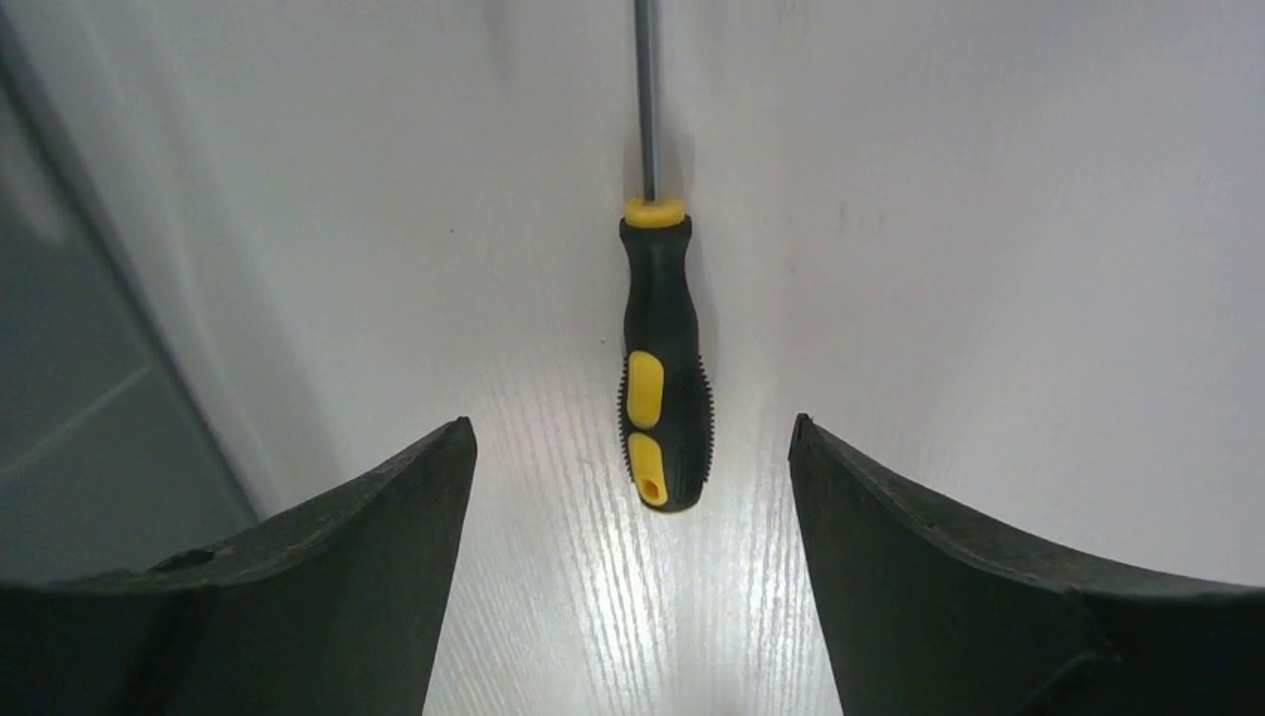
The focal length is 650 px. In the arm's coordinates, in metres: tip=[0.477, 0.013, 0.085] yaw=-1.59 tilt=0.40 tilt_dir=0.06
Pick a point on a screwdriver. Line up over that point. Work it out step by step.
Screwdriver: pixel (664, 388)
Going straight down, the gripper lands at: (636, 344)
Offset right in the picture ~ 0.008 m
Offset up in the picture ~ -0.013 m
Picture right, in the arm's axes = (cos(yaw), sin(yaw)) = (cos(-1.59), sin(-1.59)) = (-0.019, -1.000)
Picture up, in the arm's axes = (-sin(yaw), cos(yaw)) = (1.000, -0.019)
Move = offset right * picture right + offset up * picture up = 0.008 * (-0.019, -1.000) + (-0.013) * (1.000, -0.019) = (-0.013, -0.008) m
Goal = tip + move = (0.477, 0.013) + (-0.013, -0.008) = (0.464, 0.005) m
Distance to move = sqrt((-0.013)**2 + (-0.008)**2) = 0.015 m
Lined up before moving (within 0.02 m)? 0.015 < 0.02, so yes
